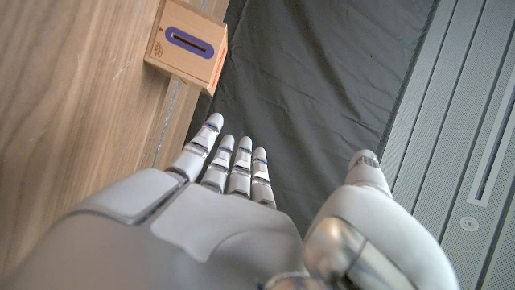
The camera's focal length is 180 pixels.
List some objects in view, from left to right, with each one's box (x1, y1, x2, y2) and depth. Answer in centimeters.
- wooden box: [144, 0, 227, 96], 25.5 cm
- black fabric sheet: [187, 0, 433, 236], 76.3 cm
- gray perforated metal panel: [381, 0, 456, 188], 152.4 cm
- gray perforated metal panel: [393, 0, 483, 212], 153.8 cm

